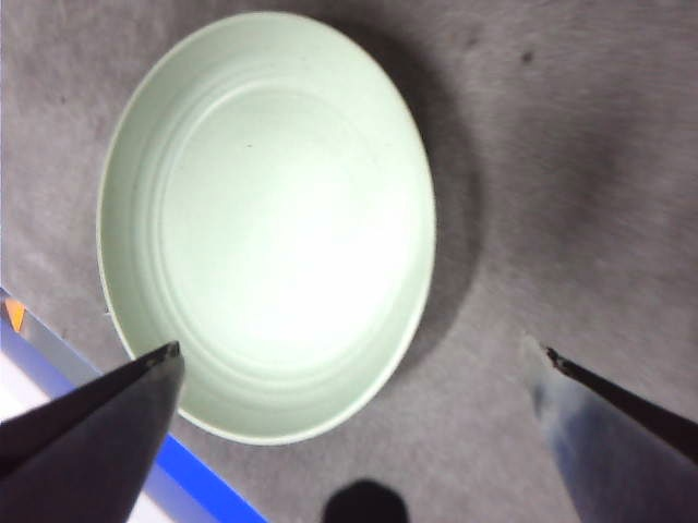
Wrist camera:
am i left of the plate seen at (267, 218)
No
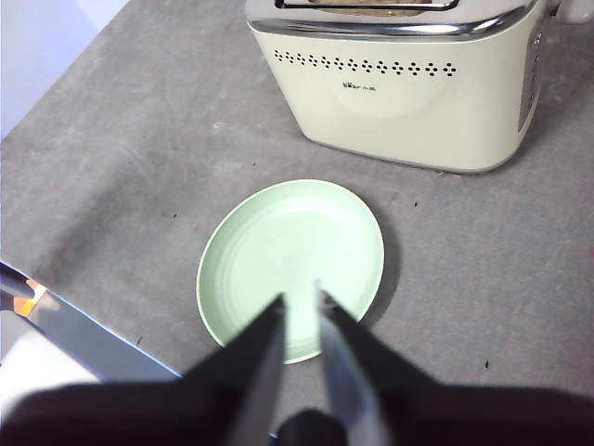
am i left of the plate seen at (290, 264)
No
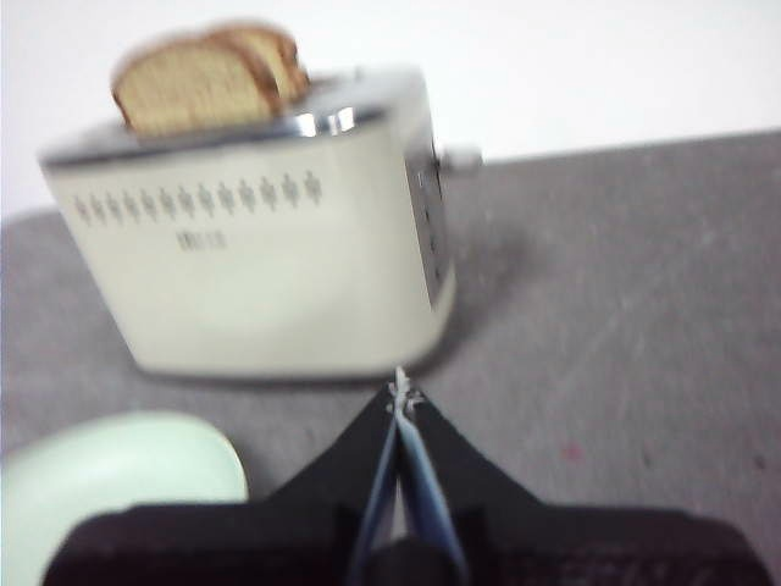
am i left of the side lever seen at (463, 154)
Yes
